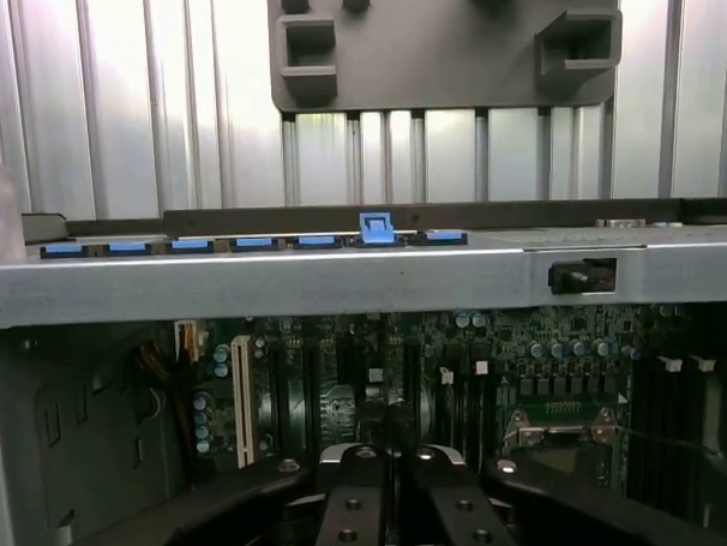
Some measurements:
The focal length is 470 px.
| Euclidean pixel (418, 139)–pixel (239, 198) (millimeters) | 117 |
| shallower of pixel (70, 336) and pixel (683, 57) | pixel (70, 336) |
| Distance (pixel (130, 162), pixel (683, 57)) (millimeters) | 350 |
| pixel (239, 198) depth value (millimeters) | 294 |
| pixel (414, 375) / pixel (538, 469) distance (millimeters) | 188 |
